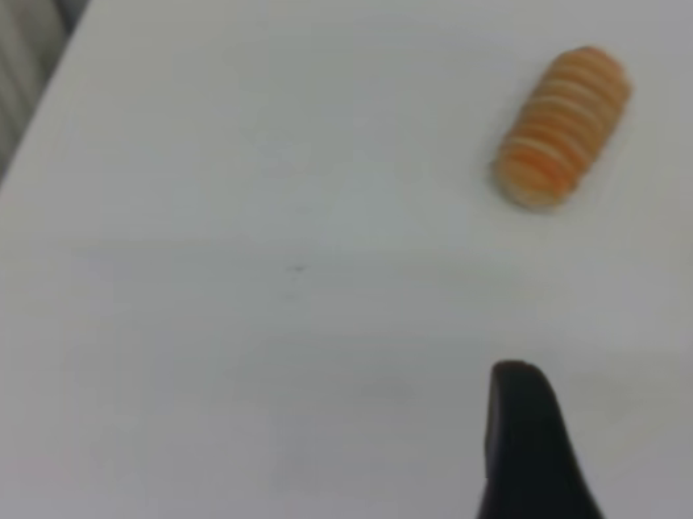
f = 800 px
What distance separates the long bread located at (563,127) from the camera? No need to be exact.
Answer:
Depth: 56 centimetres.
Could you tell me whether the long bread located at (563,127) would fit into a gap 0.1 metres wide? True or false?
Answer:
True.
